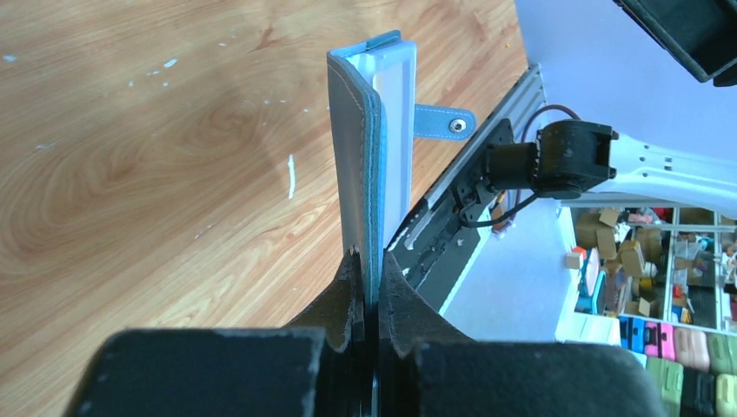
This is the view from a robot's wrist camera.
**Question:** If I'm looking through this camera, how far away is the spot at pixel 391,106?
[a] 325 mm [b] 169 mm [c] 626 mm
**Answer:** [b] 169 mm

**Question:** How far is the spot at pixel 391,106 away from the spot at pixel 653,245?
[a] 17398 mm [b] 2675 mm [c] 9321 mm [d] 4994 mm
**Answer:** [d] 4994 mm

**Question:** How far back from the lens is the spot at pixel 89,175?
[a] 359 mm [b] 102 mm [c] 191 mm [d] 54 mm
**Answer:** [c] 191 mm

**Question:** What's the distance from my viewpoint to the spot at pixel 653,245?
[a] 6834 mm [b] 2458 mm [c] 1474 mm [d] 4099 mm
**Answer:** [d] 4099 mm

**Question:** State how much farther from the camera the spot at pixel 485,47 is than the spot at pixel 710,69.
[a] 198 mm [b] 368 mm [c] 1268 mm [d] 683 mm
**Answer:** [b] 368 mm

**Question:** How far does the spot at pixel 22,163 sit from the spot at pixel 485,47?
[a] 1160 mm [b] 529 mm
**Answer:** [b] 529 mm

